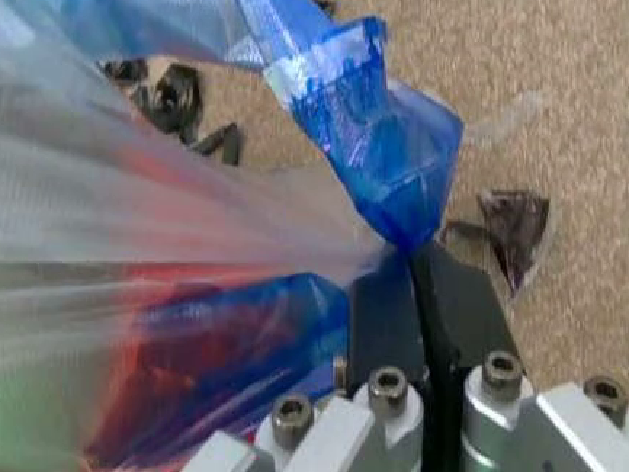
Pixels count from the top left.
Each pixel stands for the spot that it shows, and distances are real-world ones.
The distance separating pixel [289, 434] and pixel [564, 279] is roughly 20.9 cm.
Of pixel [491, 311] and pixel [564, 279], the more remote from the camera is pixel [564, 279].
The nearer to the camera, of pixel [183, 112] and pixel [609, 175], is pixel [609, 175].
